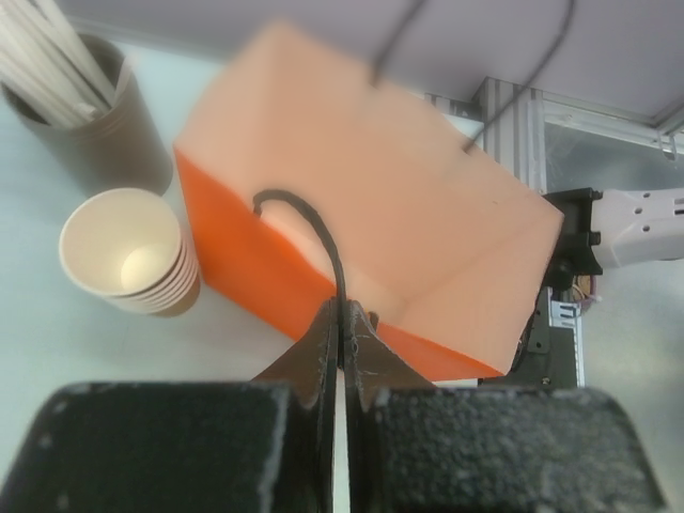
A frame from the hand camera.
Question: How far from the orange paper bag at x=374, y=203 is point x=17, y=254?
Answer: approx 396 mm

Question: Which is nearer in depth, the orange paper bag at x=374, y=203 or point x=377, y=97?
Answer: It looks like point x=377, y=97 is nearer.

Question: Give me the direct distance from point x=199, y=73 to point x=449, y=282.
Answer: Looks like 451 mm.

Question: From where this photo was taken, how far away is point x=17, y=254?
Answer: Estimated at 449 mm.

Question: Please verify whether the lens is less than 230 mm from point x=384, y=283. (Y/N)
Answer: N

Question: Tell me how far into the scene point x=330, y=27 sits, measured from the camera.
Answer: Estimated at 586 mm.

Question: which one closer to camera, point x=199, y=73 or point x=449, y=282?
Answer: Point x=449, y=282 is the nearer one.

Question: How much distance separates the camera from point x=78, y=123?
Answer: I'd estimate 393 mm.

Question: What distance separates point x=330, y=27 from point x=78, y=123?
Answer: Straight line: 362 mm.

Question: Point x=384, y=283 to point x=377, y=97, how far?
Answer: Roughly 210 mm in a straight line.

